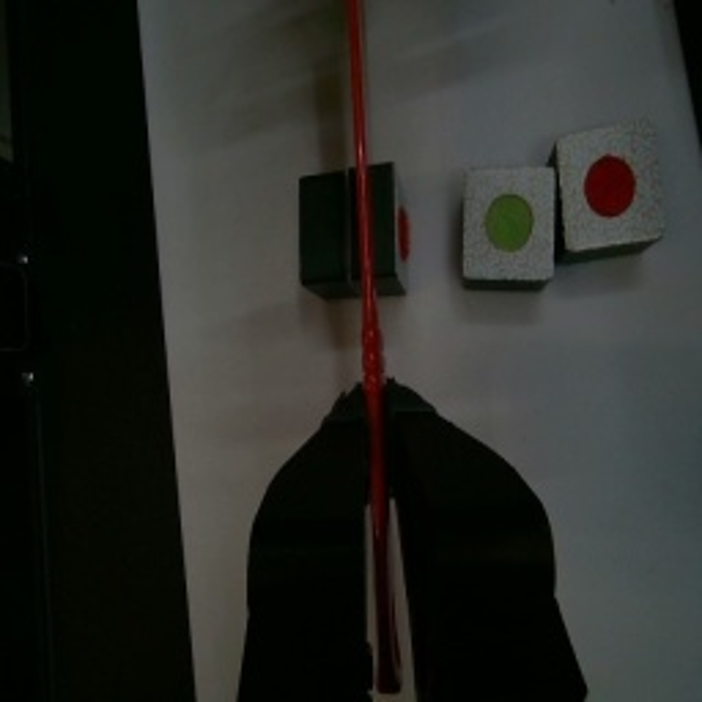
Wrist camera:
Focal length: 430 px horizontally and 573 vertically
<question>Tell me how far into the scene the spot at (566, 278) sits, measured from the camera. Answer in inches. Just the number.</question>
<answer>6.9</answer>
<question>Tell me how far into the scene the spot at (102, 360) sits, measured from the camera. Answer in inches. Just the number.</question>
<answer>8.9</answer>
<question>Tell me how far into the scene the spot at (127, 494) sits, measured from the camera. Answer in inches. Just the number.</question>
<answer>8.7</answer>
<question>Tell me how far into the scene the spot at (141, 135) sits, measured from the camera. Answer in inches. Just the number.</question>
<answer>9.0</answer>
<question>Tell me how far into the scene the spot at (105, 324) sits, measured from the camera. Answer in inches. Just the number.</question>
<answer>8.9</answer>
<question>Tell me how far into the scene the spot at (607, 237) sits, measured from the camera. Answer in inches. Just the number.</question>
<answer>6.0</answer>
